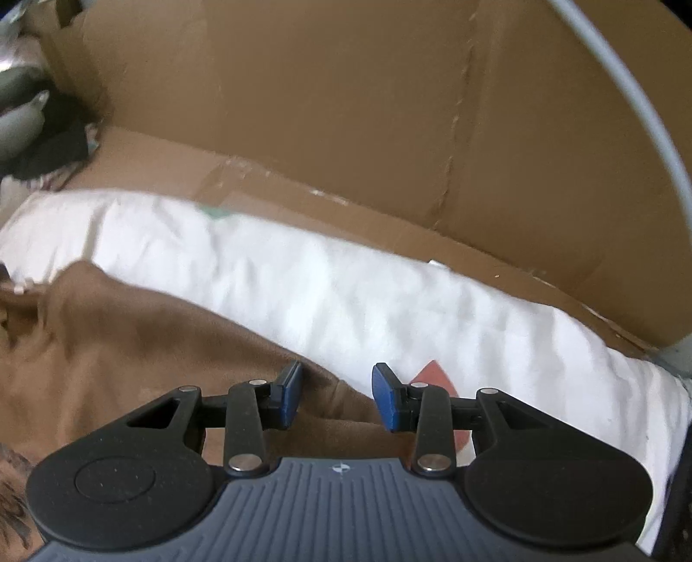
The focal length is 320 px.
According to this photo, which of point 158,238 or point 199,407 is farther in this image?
point 158,238

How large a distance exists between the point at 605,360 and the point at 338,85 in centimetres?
24.8

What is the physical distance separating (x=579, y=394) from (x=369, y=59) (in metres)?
0.236

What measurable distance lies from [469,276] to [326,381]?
122mm

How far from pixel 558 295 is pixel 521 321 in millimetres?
57

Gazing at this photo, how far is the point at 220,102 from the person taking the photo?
0.813 feet

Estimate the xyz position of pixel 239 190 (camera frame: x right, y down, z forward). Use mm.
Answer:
(-93, -85, 265)

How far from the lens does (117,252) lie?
8.54 inches

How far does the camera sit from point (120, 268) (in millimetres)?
209

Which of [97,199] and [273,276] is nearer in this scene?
[273,276]

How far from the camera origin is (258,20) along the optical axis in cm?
16.2

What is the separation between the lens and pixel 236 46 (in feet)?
0.621

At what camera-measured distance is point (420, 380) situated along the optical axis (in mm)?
165

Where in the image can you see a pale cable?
[639, 103]

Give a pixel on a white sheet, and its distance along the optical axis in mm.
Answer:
(355, 298), 193 mm

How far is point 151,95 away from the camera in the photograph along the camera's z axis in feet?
0.922

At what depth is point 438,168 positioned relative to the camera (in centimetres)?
19.5

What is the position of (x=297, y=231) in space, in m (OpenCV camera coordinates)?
(-0.033, -0.040, 0.224)

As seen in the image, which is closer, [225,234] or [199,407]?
[199,407]
